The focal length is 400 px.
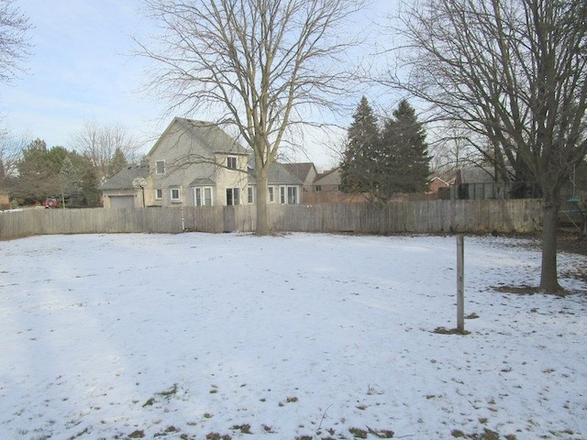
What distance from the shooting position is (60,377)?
176 inches

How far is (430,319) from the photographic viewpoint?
641cm

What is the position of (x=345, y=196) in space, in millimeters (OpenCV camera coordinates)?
(5560, -2509, 43312)

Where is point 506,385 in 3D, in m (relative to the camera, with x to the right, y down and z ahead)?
(2.19, 1.70, 4.14)

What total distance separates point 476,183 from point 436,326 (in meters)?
24.5

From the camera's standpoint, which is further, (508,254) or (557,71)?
(508,254)

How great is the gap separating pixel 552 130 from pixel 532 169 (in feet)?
3.17

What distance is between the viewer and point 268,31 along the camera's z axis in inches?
805

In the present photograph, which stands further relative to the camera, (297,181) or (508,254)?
(297,181)

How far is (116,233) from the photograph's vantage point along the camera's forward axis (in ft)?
85.6

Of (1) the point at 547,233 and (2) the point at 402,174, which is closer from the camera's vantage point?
(1) the point at 547,233

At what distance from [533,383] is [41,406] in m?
4.88

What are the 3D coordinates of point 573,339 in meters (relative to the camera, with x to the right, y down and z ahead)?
(3.77, 1.61, 5.43)

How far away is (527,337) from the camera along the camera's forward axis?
5.54m

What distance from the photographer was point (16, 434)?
337 cm

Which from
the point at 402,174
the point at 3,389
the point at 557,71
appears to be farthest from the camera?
the point at 402,174

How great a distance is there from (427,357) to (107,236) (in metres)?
23.1

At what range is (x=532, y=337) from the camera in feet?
18.1

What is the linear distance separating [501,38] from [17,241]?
24484mm

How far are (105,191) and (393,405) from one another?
39.9 metres

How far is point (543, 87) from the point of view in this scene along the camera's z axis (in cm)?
735

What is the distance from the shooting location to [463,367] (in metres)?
4.58

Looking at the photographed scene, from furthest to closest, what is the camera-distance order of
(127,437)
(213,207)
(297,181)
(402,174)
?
1. (297,181)
2. (213,207)
3. (402,174)
4. (127,437)
